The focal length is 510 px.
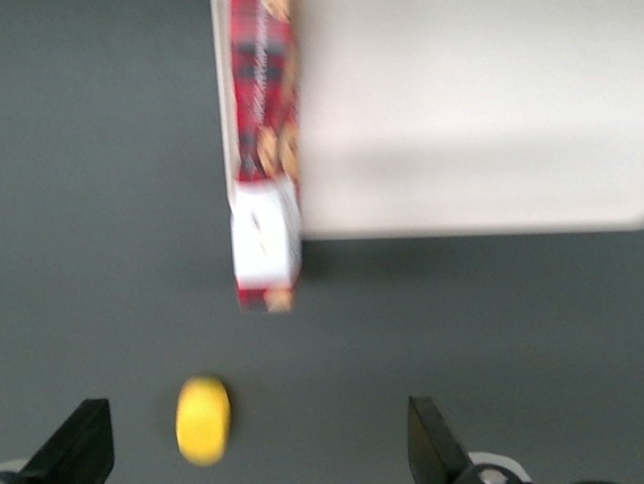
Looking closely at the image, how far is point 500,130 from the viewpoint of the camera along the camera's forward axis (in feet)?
1.43

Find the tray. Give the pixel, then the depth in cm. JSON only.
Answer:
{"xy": [500, 87], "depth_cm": 42.6}

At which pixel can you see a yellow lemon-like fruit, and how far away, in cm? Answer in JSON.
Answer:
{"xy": [203, 421], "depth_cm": 48.5}

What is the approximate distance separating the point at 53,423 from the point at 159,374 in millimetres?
137

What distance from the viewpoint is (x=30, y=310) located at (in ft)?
1.61

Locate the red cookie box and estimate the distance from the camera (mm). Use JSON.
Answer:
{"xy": [266, 138], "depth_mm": 370}

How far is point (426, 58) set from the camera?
41.9 cm

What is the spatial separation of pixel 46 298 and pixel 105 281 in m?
0.07

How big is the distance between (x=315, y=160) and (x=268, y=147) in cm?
8.1

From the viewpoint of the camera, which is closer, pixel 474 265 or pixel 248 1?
pixel 248 1

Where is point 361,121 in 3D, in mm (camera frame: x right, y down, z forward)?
(33, -103, 435)

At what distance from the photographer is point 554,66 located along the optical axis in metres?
0.42

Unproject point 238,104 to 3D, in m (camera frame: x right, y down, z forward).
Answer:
(-0.061, -0.100, 0.364)

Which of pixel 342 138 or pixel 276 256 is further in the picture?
pixel 342 138

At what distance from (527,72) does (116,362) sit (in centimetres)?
46.6

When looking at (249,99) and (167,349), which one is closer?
(249,99)

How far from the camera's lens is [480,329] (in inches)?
19.37

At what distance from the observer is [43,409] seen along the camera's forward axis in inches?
20.62

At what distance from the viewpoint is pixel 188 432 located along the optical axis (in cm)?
48.6

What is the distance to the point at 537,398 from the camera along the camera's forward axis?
1.681 feet
